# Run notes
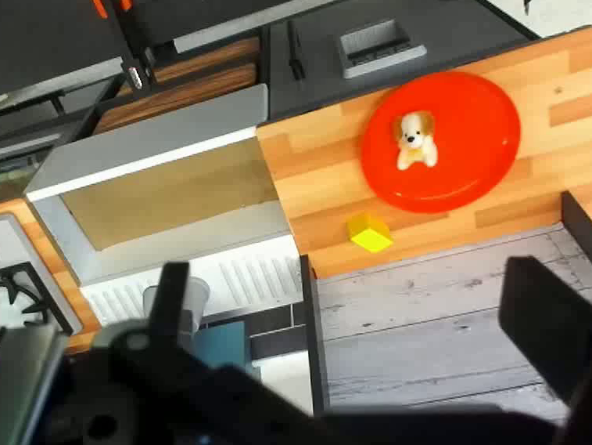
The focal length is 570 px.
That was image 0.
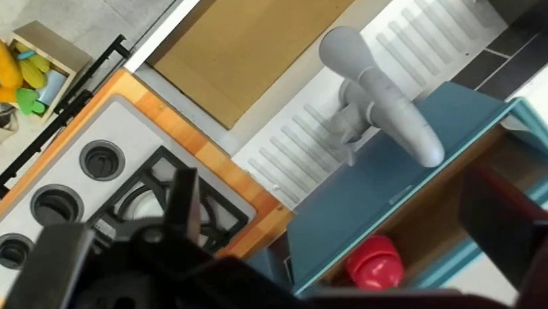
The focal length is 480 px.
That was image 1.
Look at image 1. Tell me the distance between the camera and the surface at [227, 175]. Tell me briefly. The depth is 22.6 in.
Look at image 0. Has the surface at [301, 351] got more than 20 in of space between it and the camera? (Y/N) Y
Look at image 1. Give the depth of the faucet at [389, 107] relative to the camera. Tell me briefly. About 13.3 in.
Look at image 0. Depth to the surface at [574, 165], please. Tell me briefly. Roughly 28.5 in from the viewpoint.
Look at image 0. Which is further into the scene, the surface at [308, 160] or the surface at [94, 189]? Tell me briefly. It would be the surface at [94, 189].
